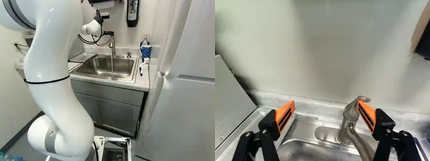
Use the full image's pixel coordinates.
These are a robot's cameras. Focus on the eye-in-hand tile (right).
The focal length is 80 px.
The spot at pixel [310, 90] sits 37.3cm from the camera.
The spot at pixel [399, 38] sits 20.3cm from the camera.
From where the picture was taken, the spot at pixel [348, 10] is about 19.2cm away.
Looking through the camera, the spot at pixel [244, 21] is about 24.9cm away.
